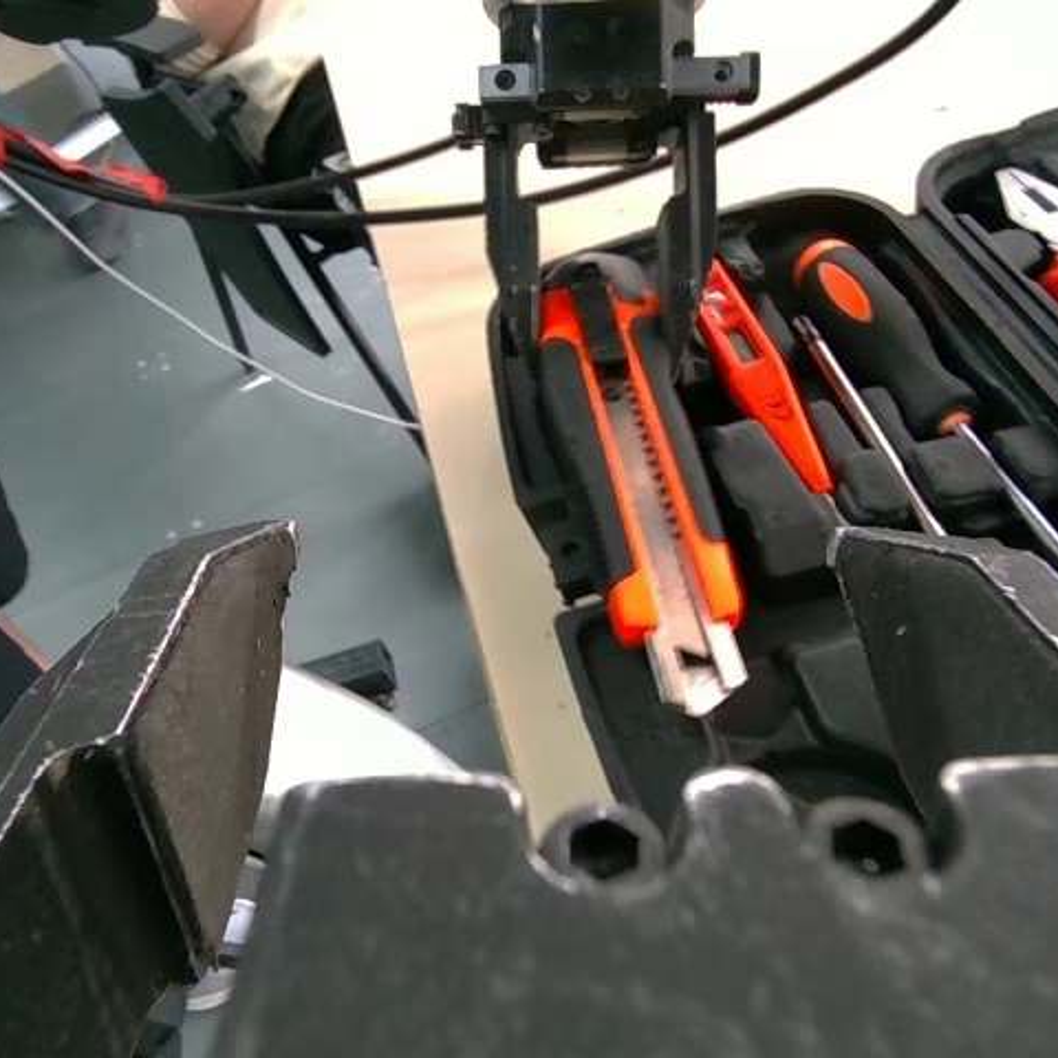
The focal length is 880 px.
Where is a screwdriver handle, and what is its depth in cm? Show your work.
Position in the image: (854, 303)
Opposite edges: (849, 365), (914, 313)
Span in the image = √((914 - 849)² + (365 - 313)²) = 83 px
Physical span ≈ 2.4 cm
Depth = focal length × physical span / span in the image = 880 × 2.4 / 83 = 25.4 cm
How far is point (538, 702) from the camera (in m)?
0.227
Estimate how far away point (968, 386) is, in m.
0.235
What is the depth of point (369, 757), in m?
0.455
